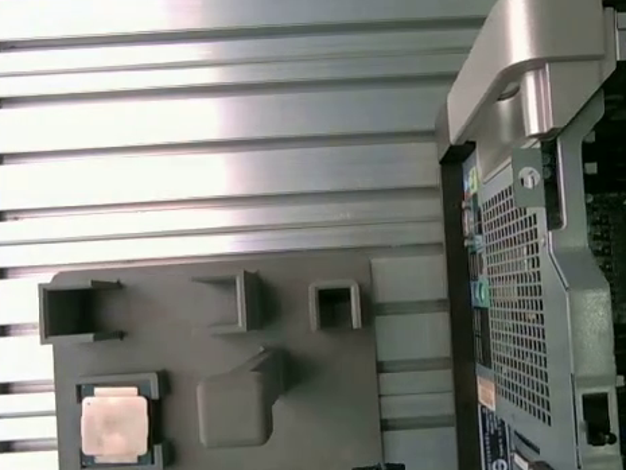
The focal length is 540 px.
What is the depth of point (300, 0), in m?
0.376
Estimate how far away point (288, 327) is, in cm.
36.3
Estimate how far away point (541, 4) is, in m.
0.204
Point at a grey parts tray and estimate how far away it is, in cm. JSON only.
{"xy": [218, 411], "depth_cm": 22.2}
